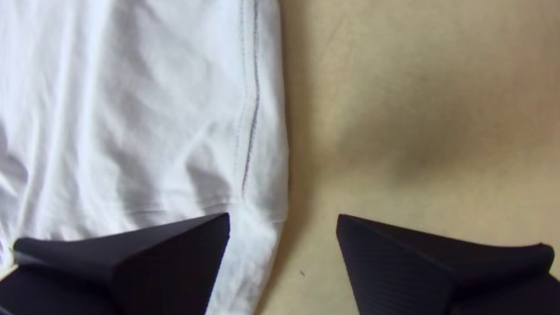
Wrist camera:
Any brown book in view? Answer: no
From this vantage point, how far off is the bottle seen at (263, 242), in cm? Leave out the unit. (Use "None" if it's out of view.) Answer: None
